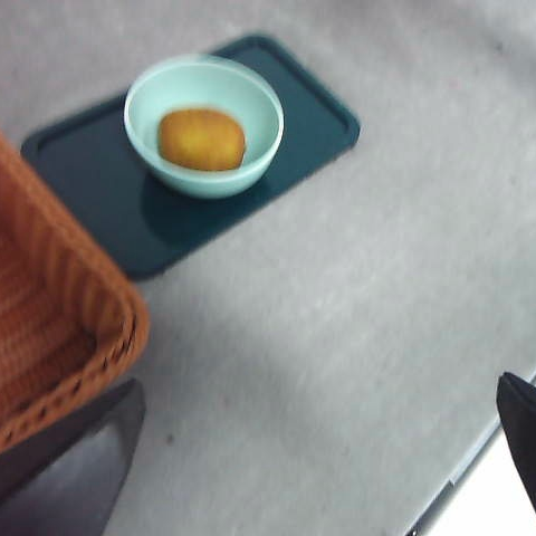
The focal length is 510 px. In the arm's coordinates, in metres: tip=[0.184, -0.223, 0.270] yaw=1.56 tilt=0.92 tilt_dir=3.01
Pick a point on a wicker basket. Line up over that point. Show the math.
Wicker basket: at (25, 324)
Spot straight below the gripper: (266, 510)
Offset right in the image ≈ -0.172 m
Offset up in the image ≈ 0.113 m
Image right, in the arm's axes = (cos(yaw), sin(yaw)) = (cos(1.56), sin(1.56)) = (0.011, 1.000)
Image up, in the arm's axes = (-sin(yaw), cos(yaw)) = (-1.000, 0.011)
Move = offset right * image right + offset up * image up = -0.172 * (0.011, 1.000) + 0.113 * (-1.000, 0.011) = (-0.115, -0.171) m
Target = tip + move = (0.184, -0.223) + (-0.115, -0.171) = (0.069, -0.394) m
Length of the move = sqrt((-0.115)^2 + (-0.171)^2) = 0.206 m
Lined up before the move (within 0.02 m)? 0.206 >= 0.02, so no
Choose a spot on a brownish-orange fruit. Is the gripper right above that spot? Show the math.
Brownish-orange fruit: at (201, 137)
Spot straight below the gripper: (266, 510)
Offset right in the image ≈ -0.069 m
Offset up in the image ≈ 0.258 m
Image right, in the arm's axes = (cos(yaw), sin(yaw)) = (cos(1.56), sin(1.56)) = (0.011, 1.000)
Image up, in the arm's axes = (-sin(yaw), cos(yaw)) = (-1.000, 0.011)
Move = offset right * image right + offset up * image up = -0.069 * (0.011, 1.000) + 0.258 * (-1.000, 0.011) = (-0.259, -0.066) m
Target = tip + move = (0.184, -0.223) + (-0.259, -0.066) = (-0.075, -0.289) m
Length of the move = sqrt((-0.259)^2 + (-0.066)^2) = 0.267 m
Lined up (within 0.02 m)? 0.267 >= 0.02, so no
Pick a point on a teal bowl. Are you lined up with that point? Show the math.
Teal bowl: at (144, 112)
Spot straight below the gripper: (266, 510)
Offset right in the image ≈ -0.117 m
Offset up in the image ≈ 0.286 m
Image right, in the arm's axes = (cos(yaw), sin(yaw)) = (cos(1.56), sin(1.56)) = (0.011, 1.000)
Image up, in the arm's axes = (-sin(yaw), cos(yaw)) = (-1.000, 0.011)
Move = offset right * image right + offset up * image up = -0.117 * (0.011, 1.000) + 0.286 * (-1.000, 0.011) = (-0.287, -0.114) m
Target = tip + move = (0.184, -0.223) + (-0.287, -0.114) = (-0.103, -0.337) m
Length of the move = sqrt((-0.287)^2 + (-0.114)^2) = 0.309 m
Lined up (within 0.02 m)? 0.309 >= 0.02, so no
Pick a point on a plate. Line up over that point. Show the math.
Plate: at (80, 169)
Spot straight below the gripper: (266, 510)
Offset right in the image ≈ -0.167 m
Offset up in the image ≈ 0.251 m
Image right, in the arm's axes = (cos(yaw), sin(yaw)) = (cos(1.56), sin(1.56)) = (0.011, 1.000)
Image up, in the arm's axes = (-sin(yaw), cos(yaw)) = (-1.000, 0.011)
Move = offset right * image right + offset up * image up = -0.167 * (0.011, 1.000) + 0.251 * (-1.000, 0.011) = (-0.253, -0.164) m
Target = tip + move = (0.184, -0.223) + (-0.253, -0.164) = (-0.069, -0.387) m
Length of the move = sqrt((-0.253)^2 + (-0.164)^2) = 0.302 m
Lined up before the move (within 0.02 m)? 0.302 >= 0.02, so no
